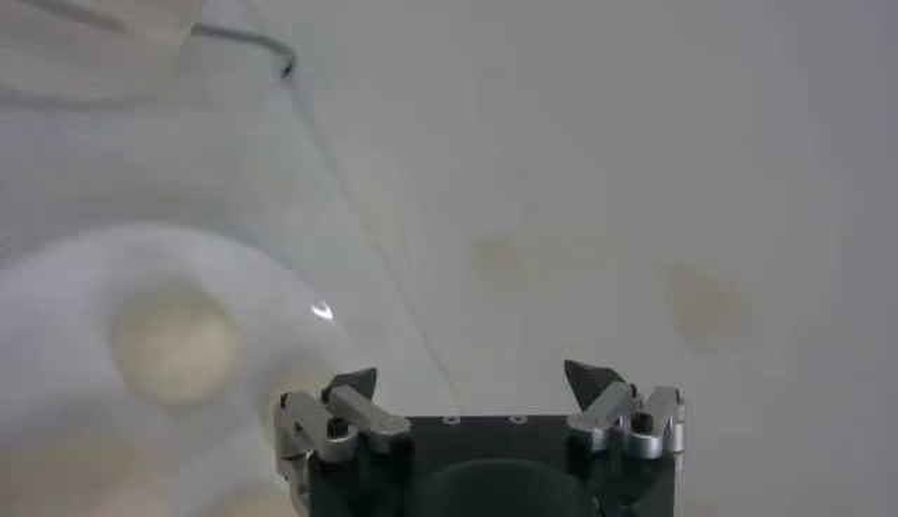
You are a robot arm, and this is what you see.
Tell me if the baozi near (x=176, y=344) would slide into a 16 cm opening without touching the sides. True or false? true
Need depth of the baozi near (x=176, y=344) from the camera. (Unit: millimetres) 343 mm
